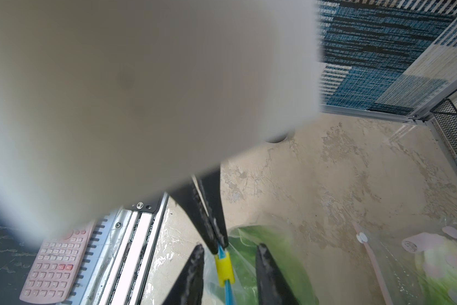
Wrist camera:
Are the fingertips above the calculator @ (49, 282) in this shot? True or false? true
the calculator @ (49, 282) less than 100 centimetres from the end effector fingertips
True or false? true
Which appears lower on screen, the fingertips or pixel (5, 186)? the fingertips
